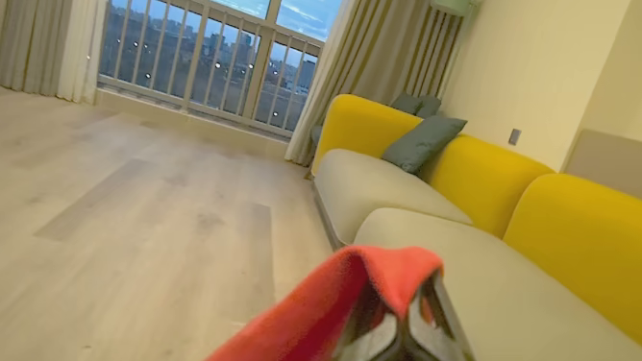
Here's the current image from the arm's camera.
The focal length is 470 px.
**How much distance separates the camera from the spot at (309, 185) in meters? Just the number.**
3.24

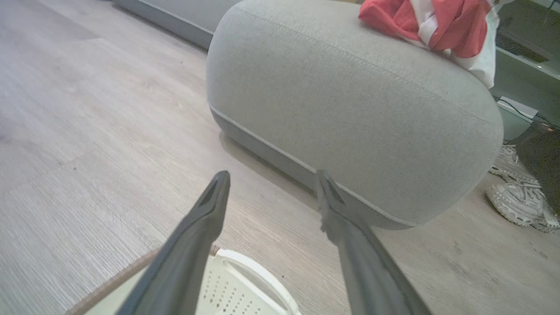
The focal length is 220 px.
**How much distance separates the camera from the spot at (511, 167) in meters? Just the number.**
0.90

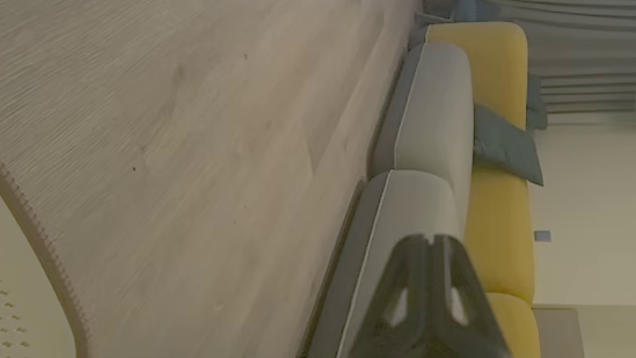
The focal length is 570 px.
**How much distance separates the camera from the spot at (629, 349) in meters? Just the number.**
2.49

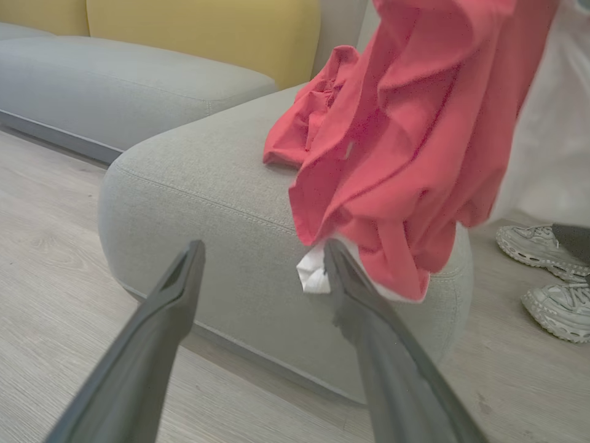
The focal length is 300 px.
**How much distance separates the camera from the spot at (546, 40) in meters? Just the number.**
0.17

